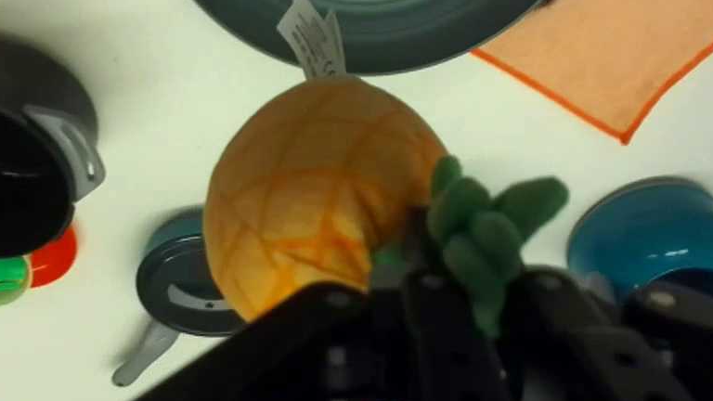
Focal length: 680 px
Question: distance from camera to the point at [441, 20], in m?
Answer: 0.414 metres.

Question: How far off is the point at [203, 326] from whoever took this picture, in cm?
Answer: 53.4 centimetres.

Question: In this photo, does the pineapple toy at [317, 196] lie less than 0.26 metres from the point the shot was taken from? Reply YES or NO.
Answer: YES.

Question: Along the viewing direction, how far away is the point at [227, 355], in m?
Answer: 0.105 metres.

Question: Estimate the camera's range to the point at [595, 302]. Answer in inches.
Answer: 5.2 inches.

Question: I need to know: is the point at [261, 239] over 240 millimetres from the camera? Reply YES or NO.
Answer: NO.

